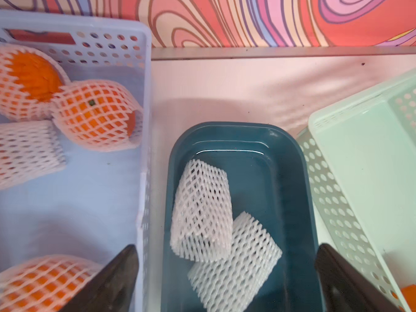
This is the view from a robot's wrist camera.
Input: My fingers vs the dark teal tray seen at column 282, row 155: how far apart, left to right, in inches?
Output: I need to move sideways to line up with the dark teal tray seen at column 282, row 155, and the move is 3.0 inches to the right.
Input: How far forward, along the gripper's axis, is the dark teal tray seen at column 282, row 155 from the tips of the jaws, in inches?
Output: Along the gripper's pointing direction, the dark teal tray seen at column 282, row 155 lies ahead of the fingertips by 7.2 inches.
